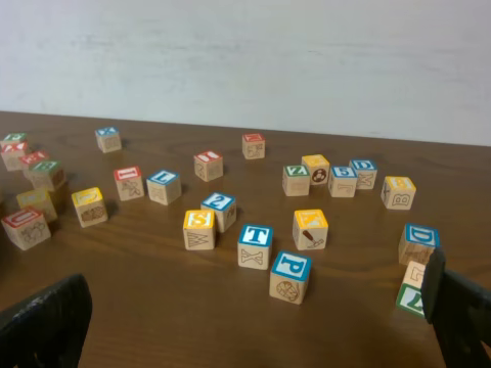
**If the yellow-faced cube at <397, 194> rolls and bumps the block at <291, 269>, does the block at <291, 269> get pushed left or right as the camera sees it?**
left

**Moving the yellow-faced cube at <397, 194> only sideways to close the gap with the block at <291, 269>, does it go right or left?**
left

